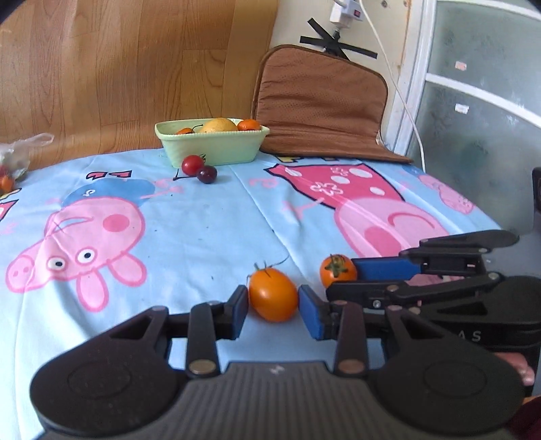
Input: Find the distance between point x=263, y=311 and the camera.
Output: 14.8cm.
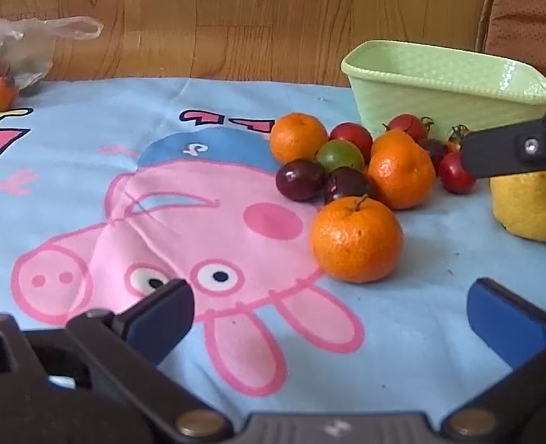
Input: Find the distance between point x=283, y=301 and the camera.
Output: 19.6cm.
